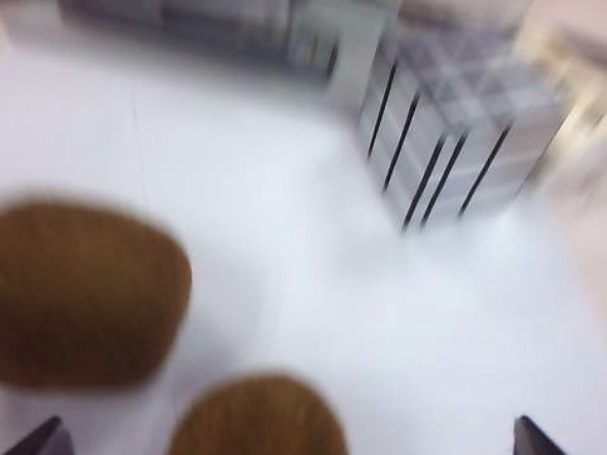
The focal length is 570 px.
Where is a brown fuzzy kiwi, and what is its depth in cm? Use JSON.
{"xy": [69, 293], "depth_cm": 15.8}
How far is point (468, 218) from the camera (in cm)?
25.7
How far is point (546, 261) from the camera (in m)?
0.251
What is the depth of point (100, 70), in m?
0.274
